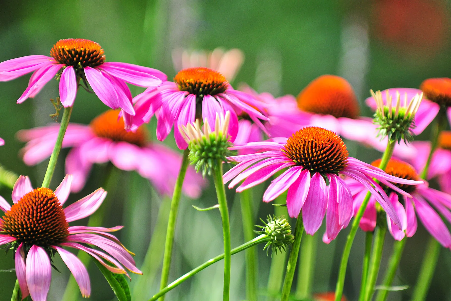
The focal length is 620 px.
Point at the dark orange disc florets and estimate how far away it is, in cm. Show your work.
Position in the image: (317, 150)
Endpoints: (287, 141), (347, 159)
Size in the image = sqrt((347 - 287)^2 + (159 - 141)^2) = 63 px
Physical size: about 3.3 cm
Distance = focal length * physical size / size in the image = 620 * 3.3 / 63 = 32.5 cm
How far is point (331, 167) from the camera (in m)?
0.32
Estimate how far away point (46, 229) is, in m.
0.30
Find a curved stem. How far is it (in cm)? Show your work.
Position in the image: (57, 147)
Endpoints: (44, 186), (70, 106)
Size in the image = sqrt((70 - 44)^2 + (186 - 106)^2) = 84 px
Physical size: about 4.2 cm
Distance = focal length * physical size / size in the image = 620 * 4.2 / 84 = 31.0 cm
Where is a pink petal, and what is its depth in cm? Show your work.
Position in the image: (135, 73)
Endpoints: (101, 66), (165, 80)
Size in the image = sqrt((165 - 101)^2 + (80 - 66)^2) = 66 px
Physical size: about 3.7 cm
Distance = focal length * physical size / size in the image = 620 * 3.7 / 66 = 34.8 cm
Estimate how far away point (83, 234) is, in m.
0.32
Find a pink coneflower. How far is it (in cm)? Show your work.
Position in the image: (311, 177)
Endpoints: (232, 158), (421, 182)
Size in the image = sqrt((421 - 232)^2 + (182 - 158)^2) = 191 px
Physical size: about 9.8 cm
Distance = focal length * physical size / size in the image = 620 * 9.8 / 191 = 31.8 cm
